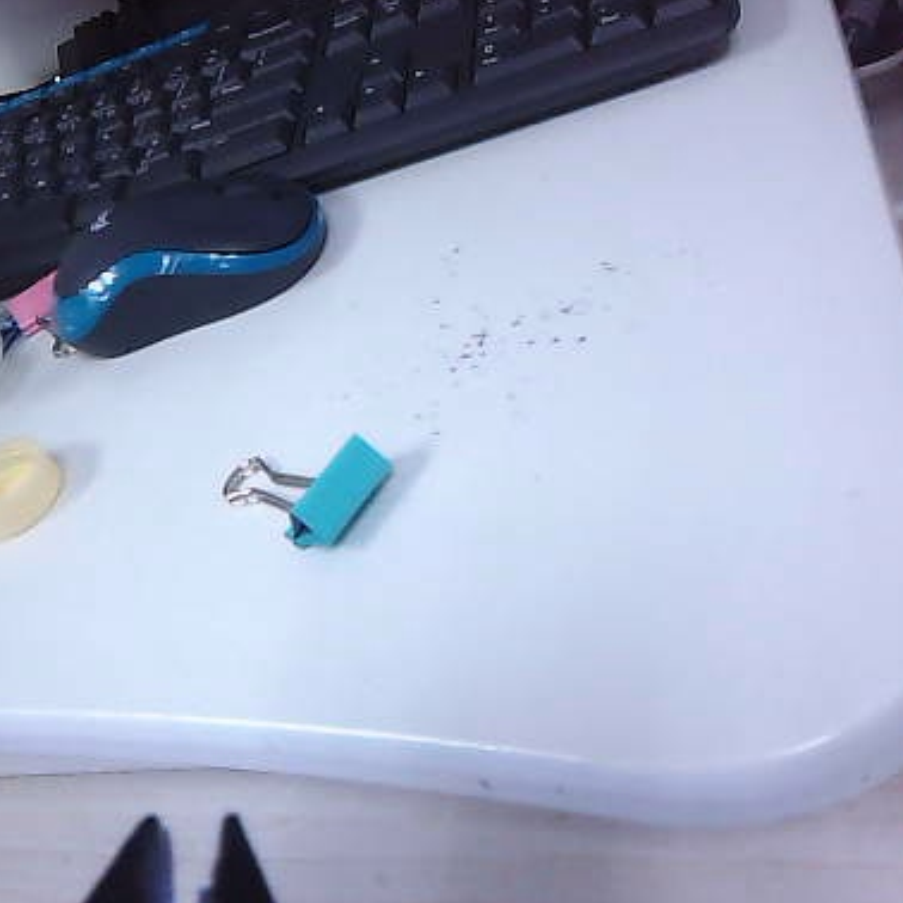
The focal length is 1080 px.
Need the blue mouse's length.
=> Physically, the blue mouse is about 9.1 centimetres in length.
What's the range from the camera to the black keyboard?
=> Measured from the camera, the black keyboard is 36.9 centimetres away.
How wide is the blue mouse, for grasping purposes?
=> In reality, the blue mouse is 4.7 centimetres wide.
